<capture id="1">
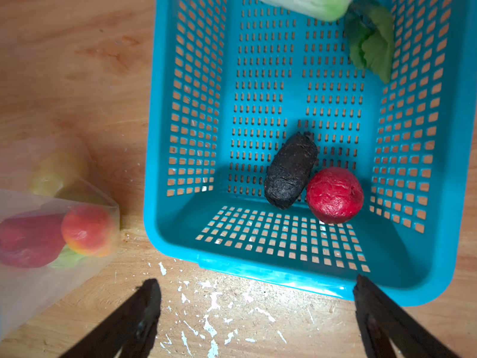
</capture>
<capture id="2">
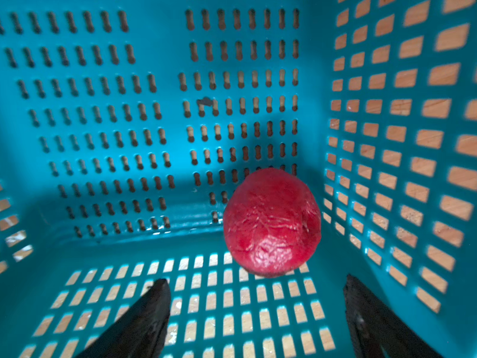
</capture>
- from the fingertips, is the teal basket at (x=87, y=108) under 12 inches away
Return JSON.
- {"result": true}
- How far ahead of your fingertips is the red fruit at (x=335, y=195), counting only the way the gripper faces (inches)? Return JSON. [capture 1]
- {"result_in": 4.4}
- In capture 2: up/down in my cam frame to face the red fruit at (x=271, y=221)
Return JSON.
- {"result": "up"}
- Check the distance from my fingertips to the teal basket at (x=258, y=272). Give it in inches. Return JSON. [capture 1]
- {"result_in": 3.5}
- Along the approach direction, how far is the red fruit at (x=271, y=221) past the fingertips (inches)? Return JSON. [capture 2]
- {"result_in": 0.8}
